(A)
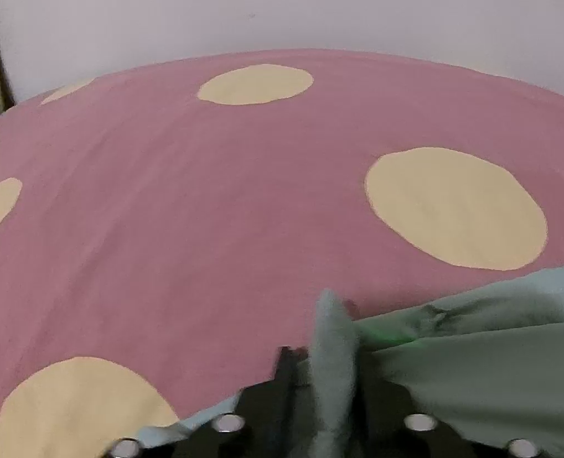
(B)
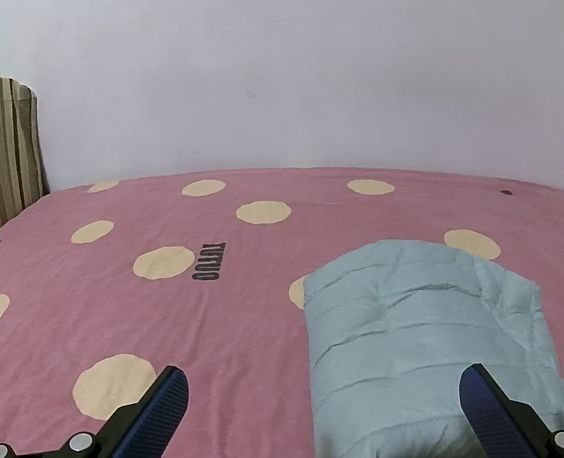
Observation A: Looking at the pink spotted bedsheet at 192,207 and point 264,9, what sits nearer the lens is the pink spotted bedsheet at 192,207.
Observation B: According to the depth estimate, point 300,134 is 89 centimeters from the camera.
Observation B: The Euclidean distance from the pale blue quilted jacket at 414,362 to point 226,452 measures 17 centimeters.
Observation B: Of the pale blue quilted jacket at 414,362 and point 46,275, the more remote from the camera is point 46,275.
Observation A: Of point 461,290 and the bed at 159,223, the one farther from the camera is the bed at 159,223.
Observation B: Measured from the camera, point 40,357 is 33 centimeters away.
